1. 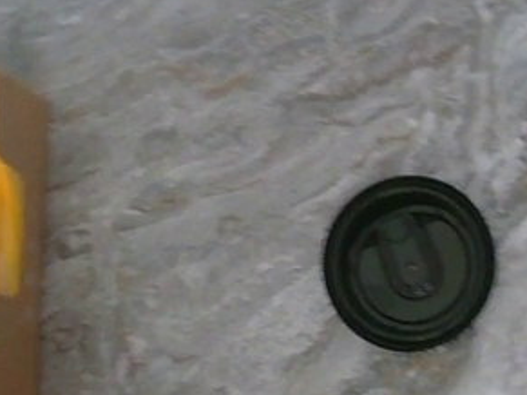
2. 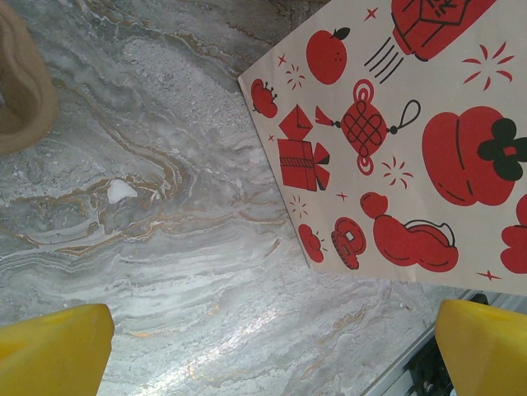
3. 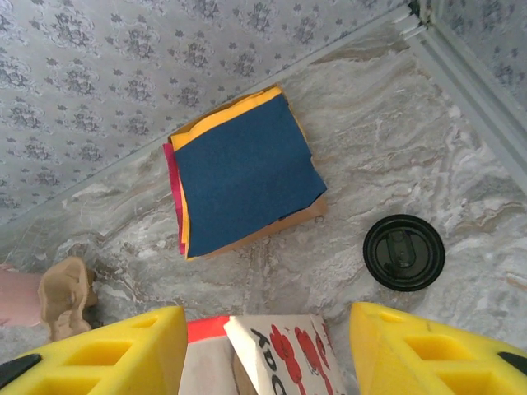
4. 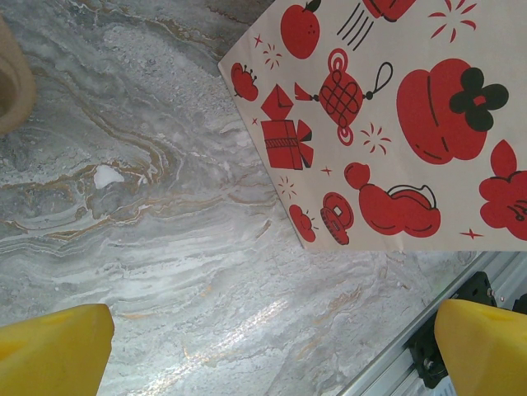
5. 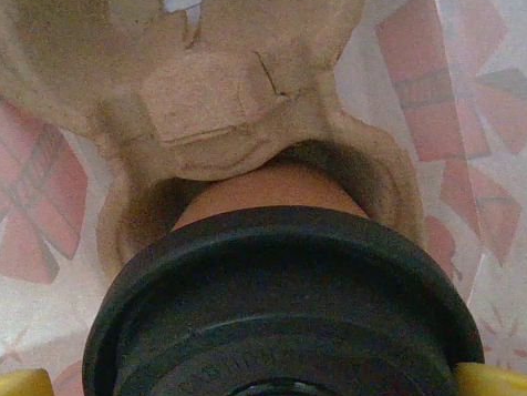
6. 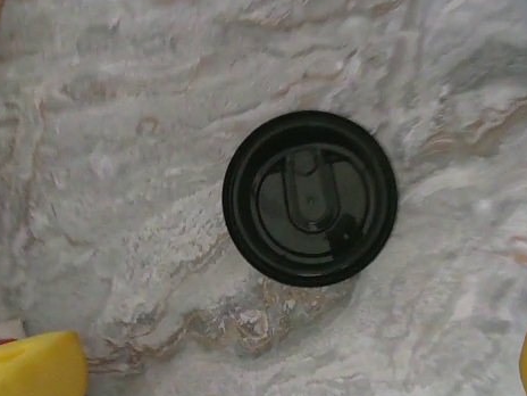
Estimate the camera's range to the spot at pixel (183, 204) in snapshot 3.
roughly 49.2 centimeters
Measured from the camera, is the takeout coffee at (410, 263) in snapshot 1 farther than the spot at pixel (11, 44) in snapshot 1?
nope
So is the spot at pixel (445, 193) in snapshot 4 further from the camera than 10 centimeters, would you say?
yep
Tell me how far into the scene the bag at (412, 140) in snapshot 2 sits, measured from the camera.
roughly 20.4 centimeters
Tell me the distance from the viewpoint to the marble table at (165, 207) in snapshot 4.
roughly 27.7 centimeters
